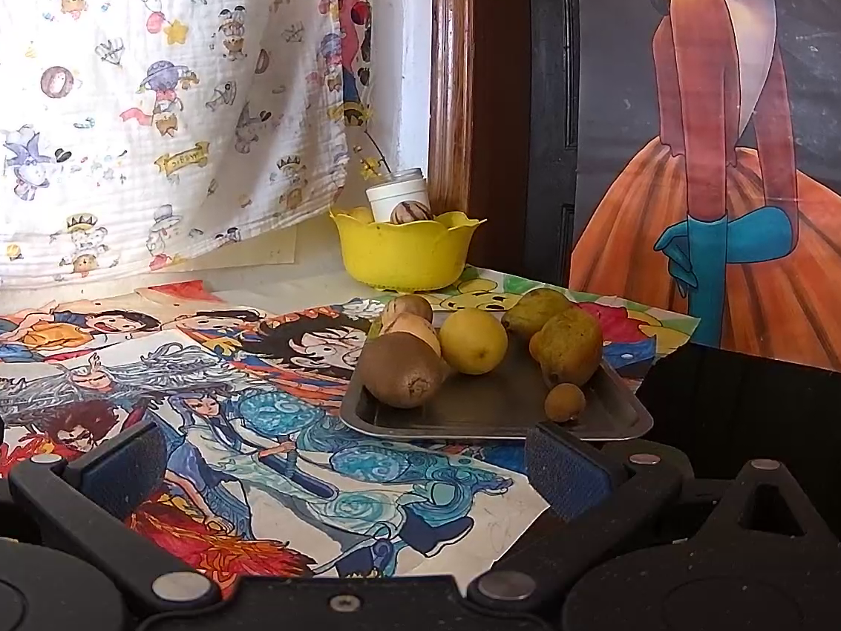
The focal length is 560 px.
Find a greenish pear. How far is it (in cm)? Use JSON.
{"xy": [565, 344], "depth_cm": 38.3}
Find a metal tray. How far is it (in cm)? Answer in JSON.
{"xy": [496, 409], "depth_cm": 36.8}
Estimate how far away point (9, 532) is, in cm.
7.3
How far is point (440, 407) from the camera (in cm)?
37.7
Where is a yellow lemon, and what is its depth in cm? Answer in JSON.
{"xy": [473, 341], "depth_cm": 42.0}
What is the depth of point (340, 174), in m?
0.789
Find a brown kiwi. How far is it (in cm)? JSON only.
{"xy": [403, 371], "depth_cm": 35.8}
